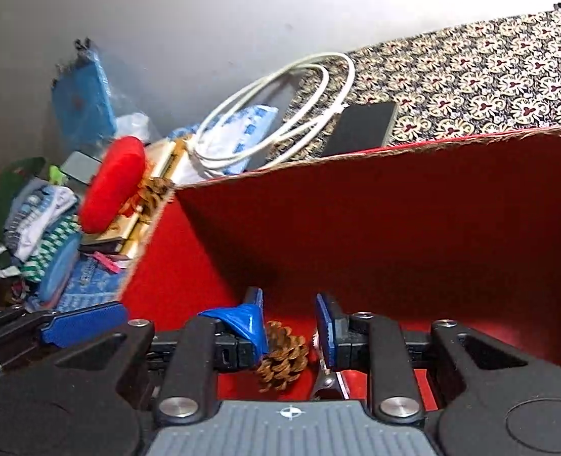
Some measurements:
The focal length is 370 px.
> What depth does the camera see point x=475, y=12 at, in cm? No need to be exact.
Roughly 41 centimetres.
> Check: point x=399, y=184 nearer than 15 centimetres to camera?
No.
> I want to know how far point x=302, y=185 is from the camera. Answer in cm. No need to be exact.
Roughly 22 centimetres.
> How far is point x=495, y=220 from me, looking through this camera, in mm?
Roughly 190 millimetres.
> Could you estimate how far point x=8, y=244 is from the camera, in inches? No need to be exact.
Roughly 22 inches.
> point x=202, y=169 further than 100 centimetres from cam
No.
